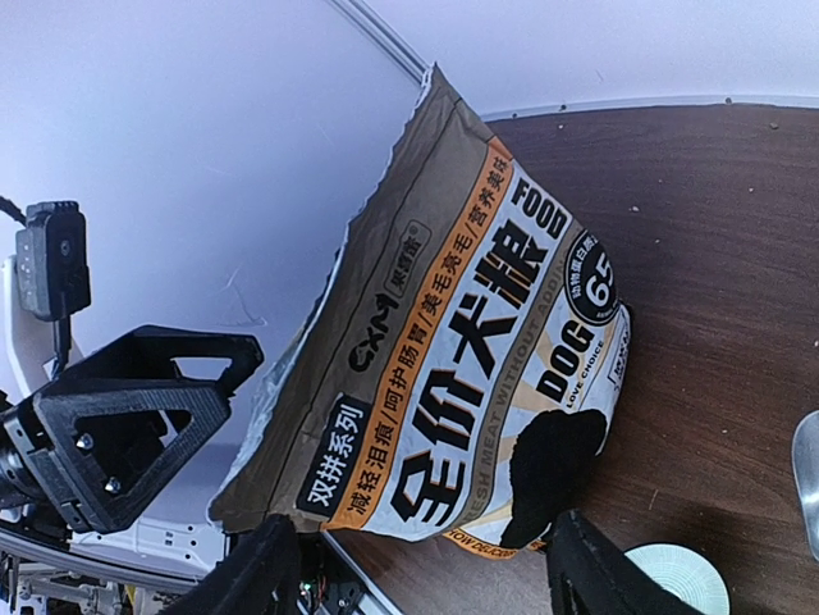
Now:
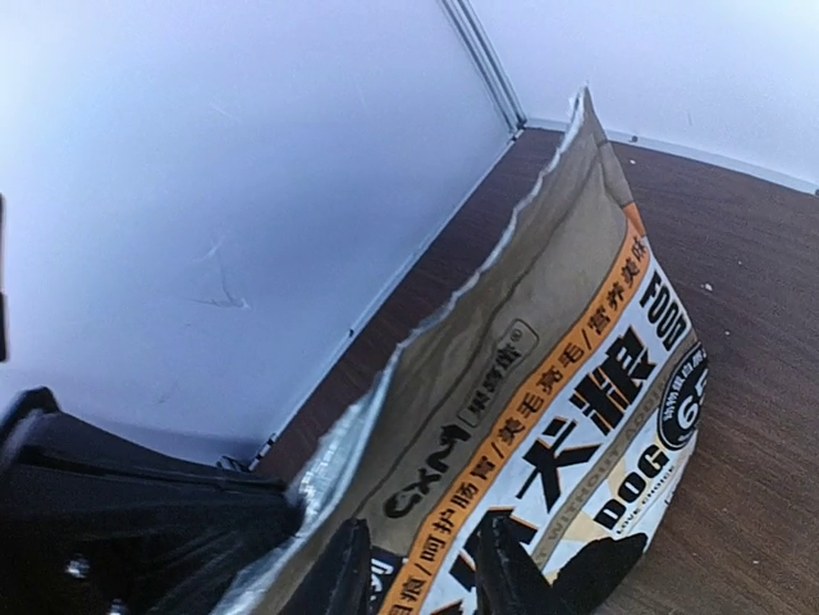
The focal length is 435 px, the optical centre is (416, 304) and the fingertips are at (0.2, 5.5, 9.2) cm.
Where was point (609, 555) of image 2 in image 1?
[567, 428]
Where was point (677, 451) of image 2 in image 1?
[601, 327]
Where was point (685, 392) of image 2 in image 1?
[587, 273]
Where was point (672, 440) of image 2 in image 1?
[590, 316]
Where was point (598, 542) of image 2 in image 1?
[549, 413]
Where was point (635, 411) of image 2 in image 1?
[540, 289]
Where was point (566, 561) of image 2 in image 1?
[522, 429]
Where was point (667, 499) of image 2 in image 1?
[611, 377]
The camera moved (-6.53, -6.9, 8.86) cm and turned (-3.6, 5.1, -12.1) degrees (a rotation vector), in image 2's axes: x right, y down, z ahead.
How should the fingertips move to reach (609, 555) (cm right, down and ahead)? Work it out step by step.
Same point in image 1: (567, 428)
Lens distortion: too large to triangulate
Estimated depth ≈ 21.9 cm
Right of the camera ≈ 11.9 cm
Down from the camera ≈ 15.4 cm
From the fingertips = (right, down, depth) - fingertips = (11.9, 15.4, 21.9) - (0.2, 5.5, 9.2) = (11.7, 9.9, 12.7) cm
Between the fingers? no
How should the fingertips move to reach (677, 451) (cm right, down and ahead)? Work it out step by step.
Same point in image 1: (601, 327)
Lens distortion: too large to triangulate
Estimated depth ≈ 22.8 cm
Right of the camera ≈ 16.4 cm
Down from the camera ≈ 9.2 cm
From the fingertips = (right, down, depth) - fingertips = (16.4, 9.2, 22.8) - (0.2, 5.5, 9.2) = (16.2, 3.7, 13.6) cm
Between the fingers? no
